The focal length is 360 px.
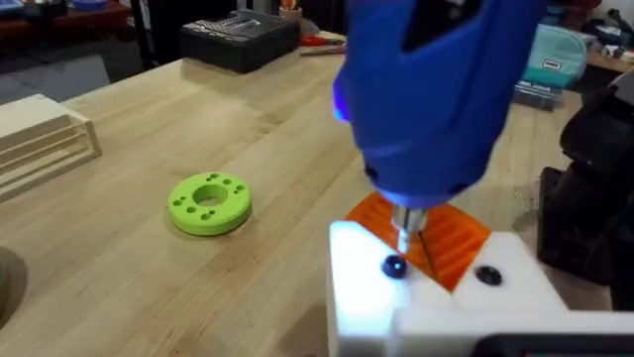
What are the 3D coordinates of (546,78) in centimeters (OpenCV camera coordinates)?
(46.9, -20.8, 72.8)

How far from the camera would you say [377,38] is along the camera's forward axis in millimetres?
82

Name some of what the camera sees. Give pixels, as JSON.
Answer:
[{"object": "dark screw", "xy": [393, 267]}, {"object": "lime-green flat ring", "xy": [211, 202]}]

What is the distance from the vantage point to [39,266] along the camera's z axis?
332 mm

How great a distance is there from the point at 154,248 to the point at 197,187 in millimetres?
81

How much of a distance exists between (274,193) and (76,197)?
0.730ft

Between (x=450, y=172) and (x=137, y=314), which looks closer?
(x=450, y=172)

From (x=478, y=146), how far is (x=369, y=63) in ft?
0.107

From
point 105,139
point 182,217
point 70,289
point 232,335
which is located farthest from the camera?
point 105,139

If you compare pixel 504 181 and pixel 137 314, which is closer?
pixel 137 314

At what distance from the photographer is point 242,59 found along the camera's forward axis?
700 millimetres

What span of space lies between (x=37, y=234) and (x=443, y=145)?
41.8 cm

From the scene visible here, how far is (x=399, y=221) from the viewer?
0.443 feet

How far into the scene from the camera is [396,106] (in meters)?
0.084

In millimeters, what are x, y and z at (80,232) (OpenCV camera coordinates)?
(-238, 51, 367)

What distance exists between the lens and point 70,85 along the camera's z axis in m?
1.364

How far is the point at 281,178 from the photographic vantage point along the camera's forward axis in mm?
465

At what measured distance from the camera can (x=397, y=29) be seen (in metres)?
0.080
